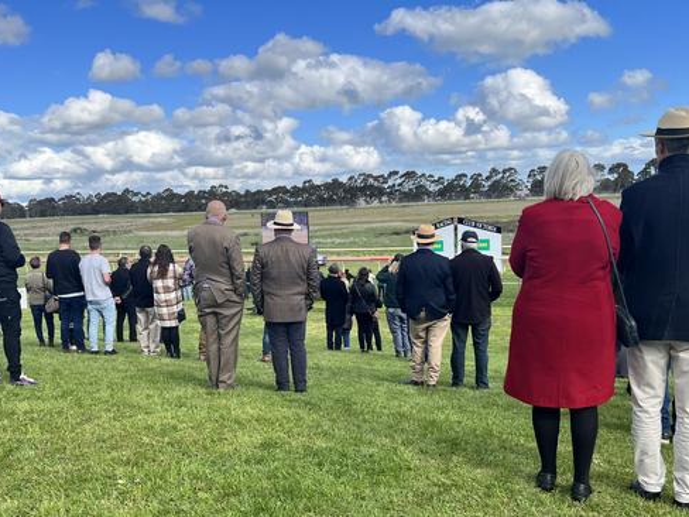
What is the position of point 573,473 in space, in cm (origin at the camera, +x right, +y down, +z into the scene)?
(148, 139, 416)

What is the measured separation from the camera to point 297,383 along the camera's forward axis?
23.1 feet

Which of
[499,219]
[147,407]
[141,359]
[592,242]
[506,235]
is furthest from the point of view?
[499,219]

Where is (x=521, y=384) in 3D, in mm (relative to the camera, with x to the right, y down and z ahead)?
(1093, 782, 3962)

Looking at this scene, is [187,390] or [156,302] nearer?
[187,390]

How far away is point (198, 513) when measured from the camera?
358 centimetres

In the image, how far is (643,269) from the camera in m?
3.89

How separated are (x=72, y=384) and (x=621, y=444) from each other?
536 cm

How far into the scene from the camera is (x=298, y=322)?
688 cm

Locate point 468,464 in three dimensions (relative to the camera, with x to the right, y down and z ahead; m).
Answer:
(0.88, 1.46, 4.54)

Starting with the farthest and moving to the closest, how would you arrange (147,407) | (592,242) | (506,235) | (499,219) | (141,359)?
1. (499,219)
2. (506,235)
3. (141,359)
4. (147,407)
5. (592,242)

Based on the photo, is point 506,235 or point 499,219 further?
point 499,219

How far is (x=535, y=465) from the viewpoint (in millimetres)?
4573

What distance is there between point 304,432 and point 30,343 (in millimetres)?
9553

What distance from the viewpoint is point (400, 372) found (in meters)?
10.4

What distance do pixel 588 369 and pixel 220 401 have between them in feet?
11.4

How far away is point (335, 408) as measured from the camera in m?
6.07

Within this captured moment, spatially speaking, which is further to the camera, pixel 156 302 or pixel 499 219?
pixel 499 219

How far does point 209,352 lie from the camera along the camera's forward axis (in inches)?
267

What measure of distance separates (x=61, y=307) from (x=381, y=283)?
743 cm

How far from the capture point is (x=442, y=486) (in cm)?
407

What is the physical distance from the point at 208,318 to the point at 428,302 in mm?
2683

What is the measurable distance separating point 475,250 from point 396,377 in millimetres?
2504
